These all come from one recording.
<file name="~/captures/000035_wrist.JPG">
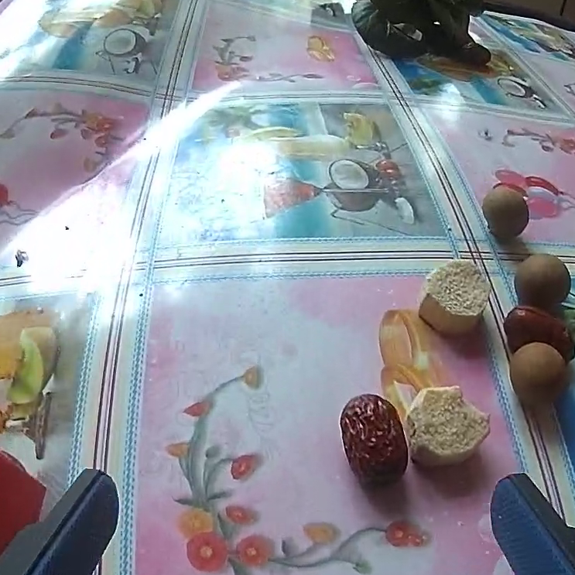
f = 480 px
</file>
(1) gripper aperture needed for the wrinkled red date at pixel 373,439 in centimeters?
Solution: Around 1.9 centimetres
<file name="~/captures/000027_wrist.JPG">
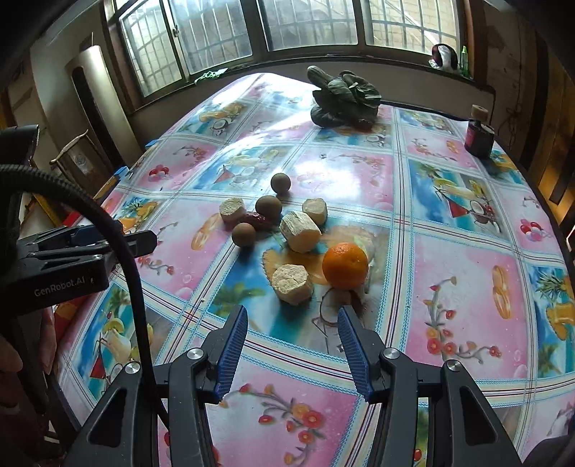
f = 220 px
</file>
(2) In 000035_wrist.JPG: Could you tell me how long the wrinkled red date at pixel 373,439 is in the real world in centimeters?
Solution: Around 2.9 centimetres
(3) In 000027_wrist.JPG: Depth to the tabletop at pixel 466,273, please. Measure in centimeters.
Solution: Around 14.7 centimetres
